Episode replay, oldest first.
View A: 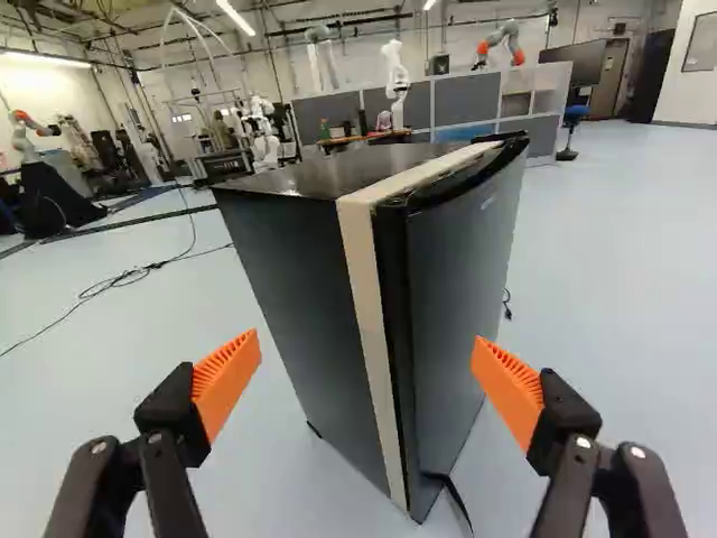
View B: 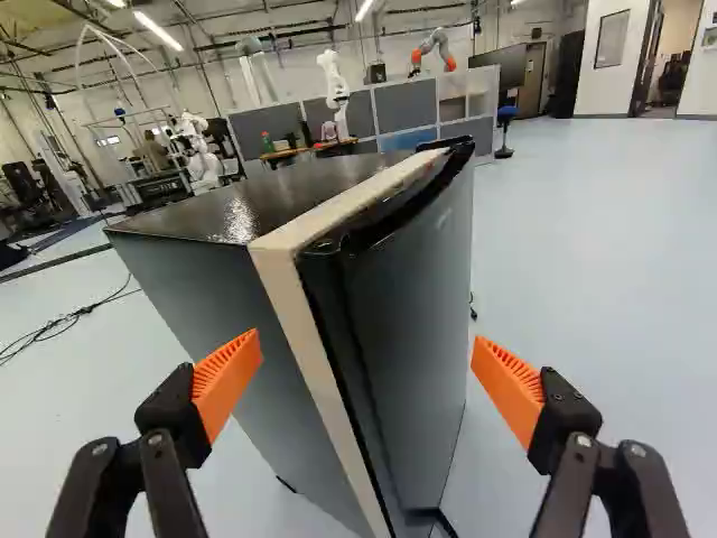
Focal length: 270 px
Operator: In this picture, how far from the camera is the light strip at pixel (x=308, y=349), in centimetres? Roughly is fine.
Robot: 25
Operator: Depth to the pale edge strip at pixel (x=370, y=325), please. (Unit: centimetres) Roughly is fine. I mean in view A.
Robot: 36
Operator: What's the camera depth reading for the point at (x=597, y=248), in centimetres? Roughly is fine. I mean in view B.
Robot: 164
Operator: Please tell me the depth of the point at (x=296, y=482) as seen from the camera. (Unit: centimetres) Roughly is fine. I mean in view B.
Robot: 66
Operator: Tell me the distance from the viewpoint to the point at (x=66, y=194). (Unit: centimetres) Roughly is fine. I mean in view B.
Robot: 580
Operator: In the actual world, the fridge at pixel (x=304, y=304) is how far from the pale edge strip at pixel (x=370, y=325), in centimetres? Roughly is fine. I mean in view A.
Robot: 15
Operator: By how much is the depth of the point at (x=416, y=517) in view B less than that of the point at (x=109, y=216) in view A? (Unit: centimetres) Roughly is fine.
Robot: 386
